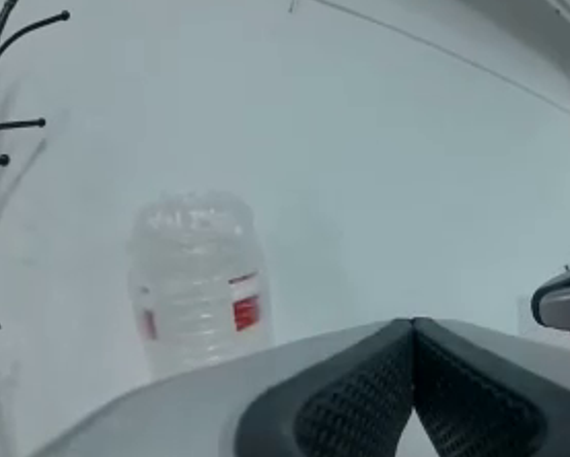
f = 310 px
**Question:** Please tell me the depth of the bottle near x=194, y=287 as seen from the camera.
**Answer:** 24.2 inches

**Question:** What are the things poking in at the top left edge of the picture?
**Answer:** Thin black prongs with rounded tips

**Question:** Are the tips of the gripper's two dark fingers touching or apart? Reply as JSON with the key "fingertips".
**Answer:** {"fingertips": "touching"}

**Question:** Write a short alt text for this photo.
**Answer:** A gripper with dark textured fingers faces a clear plastic item with a red and white label against a pale surface.

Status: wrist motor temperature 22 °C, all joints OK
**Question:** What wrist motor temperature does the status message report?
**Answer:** The status message reports a wrist motor temperature of 22 °C.

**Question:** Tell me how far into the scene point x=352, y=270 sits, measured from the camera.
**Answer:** 39.6 inches

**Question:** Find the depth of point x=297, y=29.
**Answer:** 39.1 inches

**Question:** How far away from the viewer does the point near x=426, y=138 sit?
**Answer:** 44.1 inches

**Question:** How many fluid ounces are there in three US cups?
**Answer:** There are 24 US fluid ounces in three US cups.

